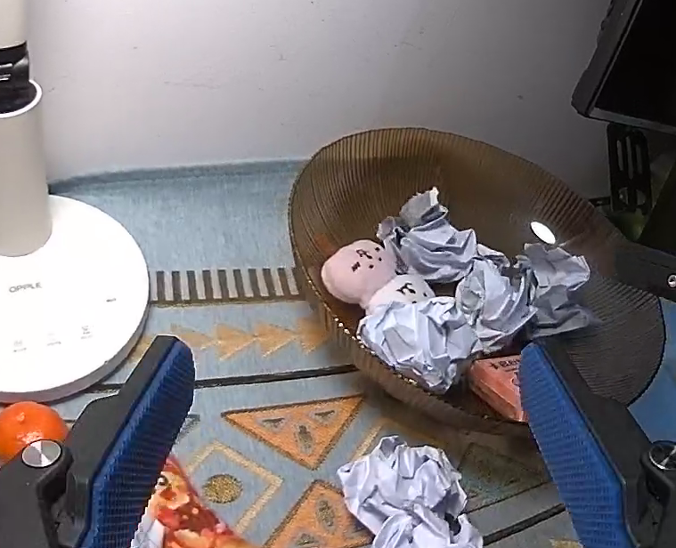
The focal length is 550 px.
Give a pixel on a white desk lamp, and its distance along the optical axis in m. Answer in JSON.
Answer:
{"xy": [28, 302], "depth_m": 0.280}

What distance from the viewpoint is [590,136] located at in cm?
50.5

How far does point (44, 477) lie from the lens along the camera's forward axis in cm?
7.2

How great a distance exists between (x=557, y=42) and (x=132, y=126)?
1.147 feet

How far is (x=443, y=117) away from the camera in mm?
433

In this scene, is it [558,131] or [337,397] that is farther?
[558,131]

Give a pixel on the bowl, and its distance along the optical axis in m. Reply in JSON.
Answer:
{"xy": [358, 164], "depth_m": 0.410}

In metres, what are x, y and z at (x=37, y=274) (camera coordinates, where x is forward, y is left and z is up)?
(0.295, 0.180, -0.005)

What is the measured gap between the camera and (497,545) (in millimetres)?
271

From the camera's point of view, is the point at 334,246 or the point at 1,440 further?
the point at 334,246

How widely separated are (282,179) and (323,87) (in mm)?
81

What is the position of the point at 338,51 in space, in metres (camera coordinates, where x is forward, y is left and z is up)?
(0.362, 0.000, 0.156)

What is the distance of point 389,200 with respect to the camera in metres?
0.44

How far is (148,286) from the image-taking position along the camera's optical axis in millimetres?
317

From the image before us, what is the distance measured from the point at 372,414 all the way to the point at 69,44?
0.30m

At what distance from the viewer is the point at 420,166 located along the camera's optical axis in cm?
44.5

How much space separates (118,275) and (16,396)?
0.332 feet

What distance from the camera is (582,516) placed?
0.268ft

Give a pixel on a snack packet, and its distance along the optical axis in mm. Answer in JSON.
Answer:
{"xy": [198, 542], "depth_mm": 216}

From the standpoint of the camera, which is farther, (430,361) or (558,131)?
(558,131)
